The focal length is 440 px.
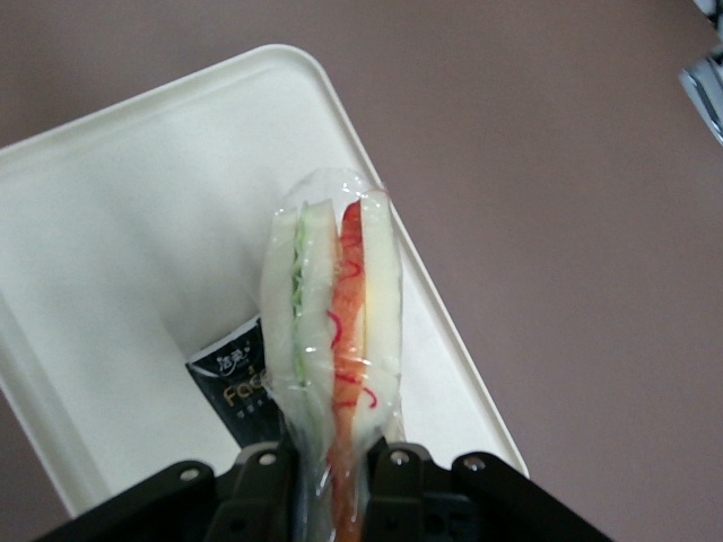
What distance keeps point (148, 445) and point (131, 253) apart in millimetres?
124

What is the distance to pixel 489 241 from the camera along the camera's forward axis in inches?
12.91

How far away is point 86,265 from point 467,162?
0.894ft

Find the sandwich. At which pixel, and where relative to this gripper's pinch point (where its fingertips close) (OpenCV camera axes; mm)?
(333, 340), offset (0, -33, -23)

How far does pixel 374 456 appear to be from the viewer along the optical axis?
0.376ft

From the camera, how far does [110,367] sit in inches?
10.84

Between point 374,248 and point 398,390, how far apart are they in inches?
1.85

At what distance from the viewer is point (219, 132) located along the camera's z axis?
11.69 inches

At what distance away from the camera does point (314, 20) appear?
0.314 m

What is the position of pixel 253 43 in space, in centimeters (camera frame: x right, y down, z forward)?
(-8.0, -16.2, 30.6)

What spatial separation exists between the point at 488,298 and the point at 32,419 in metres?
0.310

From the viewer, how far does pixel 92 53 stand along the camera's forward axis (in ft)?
0.939

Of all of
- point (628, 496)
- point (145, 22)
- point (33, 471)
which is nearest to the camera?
point (33, 471)

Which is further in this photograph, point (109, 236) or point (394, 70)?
point (394, 70)

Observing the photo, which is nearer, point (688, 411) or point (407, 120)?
point (407, 120)

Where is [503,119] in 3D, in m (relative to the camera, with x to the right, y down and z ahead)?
(0.106, -0.118, 0.336)

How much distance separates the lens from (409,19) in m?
0.327

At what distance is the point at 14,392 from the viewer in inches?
10.34
